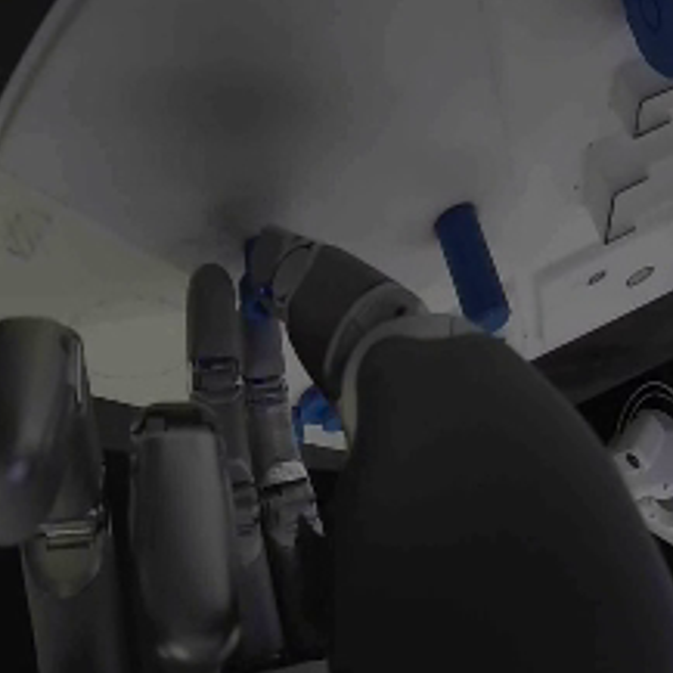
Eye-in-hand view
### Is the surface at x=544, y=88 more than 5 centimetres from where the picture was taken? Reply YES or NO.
YES

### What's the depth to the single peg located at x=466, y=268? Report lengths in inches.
5.4 inches

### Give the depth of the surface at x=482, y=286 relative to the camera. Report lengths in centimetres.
13.4 centimetres

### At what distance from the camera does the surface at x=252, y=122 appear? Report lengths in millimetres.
95 millimetres

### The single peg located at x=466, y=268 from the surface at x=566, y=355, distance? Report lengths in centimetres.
33.1 centimetres

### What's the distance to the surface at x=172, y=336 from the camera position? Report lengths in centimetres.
17.8 centimetres

